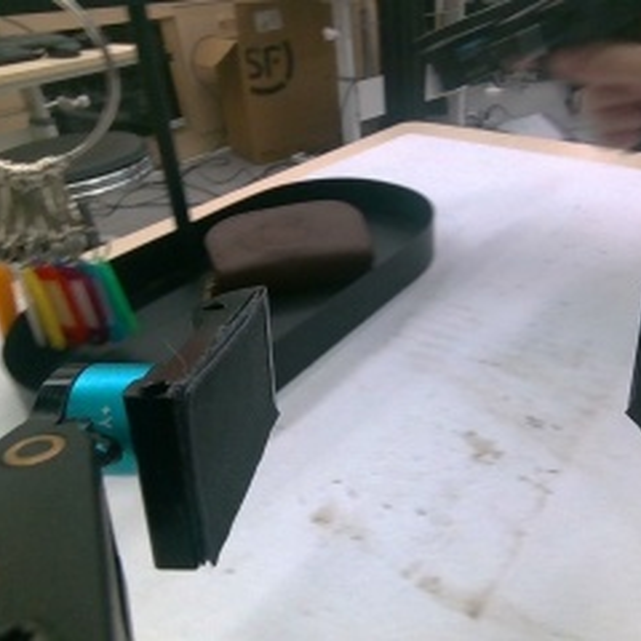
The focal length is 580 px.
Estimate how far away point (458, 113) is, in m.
2.873
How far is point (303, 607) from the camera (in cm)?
19.7
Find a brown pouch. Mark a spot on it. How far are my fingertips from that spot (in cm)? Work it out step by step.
Where the fingertips would meet: pixel (456, 352), depth: about 11.2 cm
Brown pouch: pixel (292, 247), depth: about 37.2 cm
Ahead = object depth - fingertip depth = 37.2 - 11.2 = 26.0 cm
Right of the fingertips: about -8.0 cm
Down from the fingertips: about -5.2 cm
Straight-line distance = sqrt(ahead^2 + right^2 + down^2) = sqrt(26.0^2 + (-8.0)^2 + (-5.2)^2) = 27.7 cm
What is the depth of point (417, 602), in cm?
19.7
